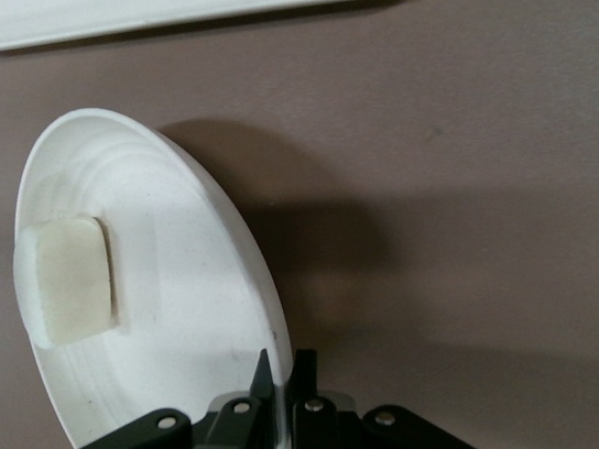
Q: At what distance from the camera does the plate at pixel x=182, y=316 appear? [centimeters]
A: 21.0 cm
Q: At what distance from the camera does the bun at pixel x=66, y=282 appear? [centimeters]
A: 21.1 cm
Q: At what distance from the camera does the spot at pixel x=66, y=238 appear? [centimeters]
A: 21.1 cm
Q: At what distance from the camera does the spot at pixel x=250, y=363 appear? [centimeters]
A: 19.0 cm
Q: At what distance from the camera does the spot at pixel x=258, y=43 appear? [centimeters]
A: 17.5 cm
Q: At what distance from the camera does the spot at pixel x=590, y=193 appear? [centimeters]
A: 13.0 cm
